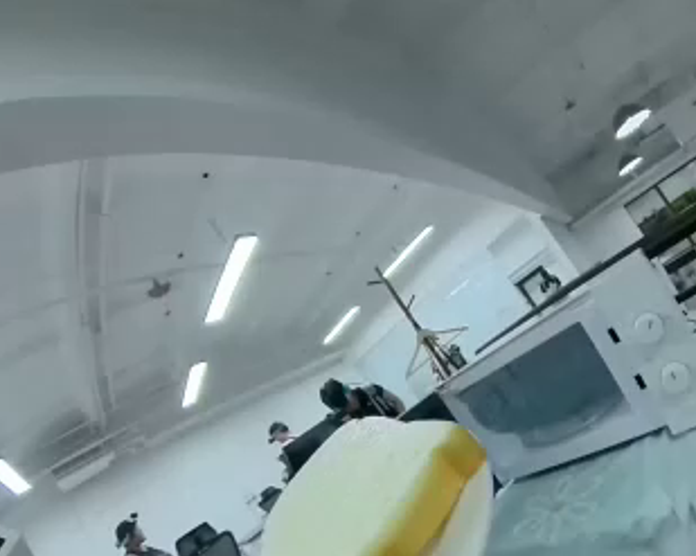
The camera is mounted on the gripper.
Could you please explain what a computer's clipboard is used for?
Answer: It temporarily holds copied or cut content so that it can be pasted elsewhere.
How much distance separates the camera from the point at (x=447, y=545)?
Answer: 0.09 metres.
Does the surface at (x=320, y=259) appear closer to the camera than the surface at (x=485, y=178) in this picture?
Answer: No.
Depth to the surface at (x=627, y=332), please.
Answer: 0.33 metres.
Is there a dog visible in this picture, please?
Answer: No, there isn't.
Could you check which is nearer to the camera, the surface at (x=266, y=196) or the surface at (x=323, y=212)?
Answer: The surface at (x=266, y=196).
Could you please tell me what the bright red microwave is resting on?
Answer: The microwave is white, not red; it's on a pale bluish-green surface.
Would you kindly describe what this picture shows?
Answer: It's a tilted view of a bright indoor room with a microwave on a pale cloth-like surface, a pale yellow and white object close to the camera, a wooden coat stand, and several people in the background under long ceiling lights.
